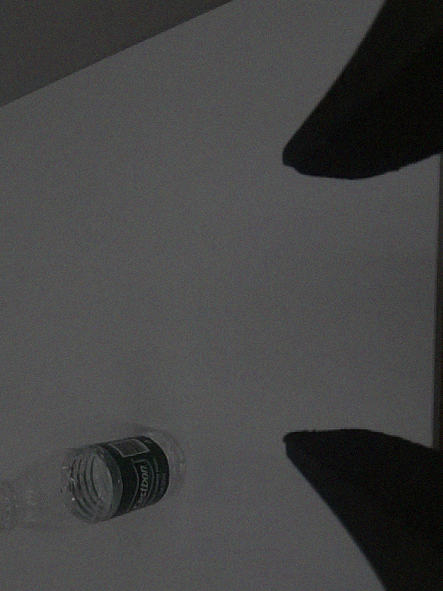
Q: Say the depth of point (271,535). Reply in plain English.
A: 0.379 meters or so.
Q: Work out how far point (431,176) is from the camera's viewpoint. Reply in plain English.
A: Approximately 0.334 meters.
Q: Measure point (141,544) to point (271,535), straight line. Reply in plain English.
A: Approximately 0.145 meters.
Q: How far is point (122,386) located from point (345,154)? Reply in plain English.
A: About 0.423 meters, straight-line.
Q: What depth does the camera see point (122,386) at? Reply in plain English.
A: Around 0.488 meters.
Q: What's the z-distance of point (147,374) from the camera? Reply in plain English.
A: Roughly 0.471 meters.
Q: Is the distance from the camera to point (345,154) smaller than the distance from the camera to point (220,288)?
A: yes
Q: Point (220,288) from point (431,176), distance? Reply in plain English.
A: 0.183 meters
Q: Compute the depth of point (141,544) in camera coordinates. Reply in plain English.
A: I'd say 0.455 meters.
